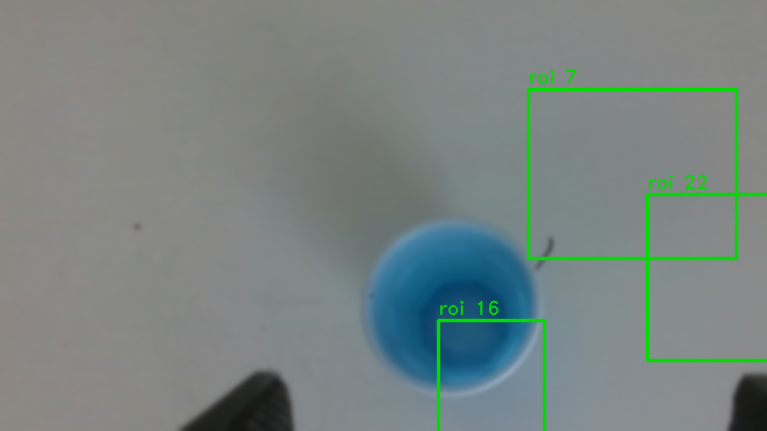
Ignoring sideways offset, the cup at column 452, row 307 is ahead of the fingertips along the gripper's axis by 231 millimetres.
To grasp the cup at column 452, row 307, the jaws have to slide left.
